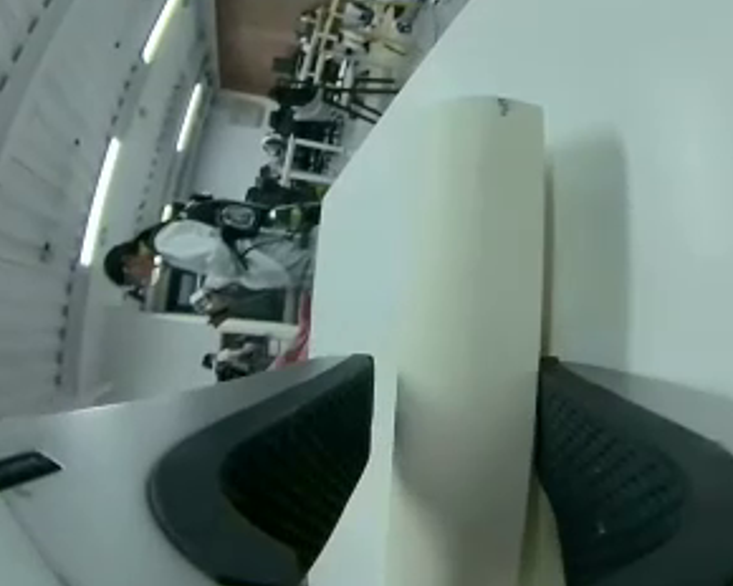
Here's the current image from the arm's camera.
* **depth of the spot at (385, 31):** 257 centimeters
* **camera proximity the spot at (183, 145) vs the spot at (653, 367):** the spot at (653, 367)
* **the spot at (524, 26) camera depth:** 11 centimeters
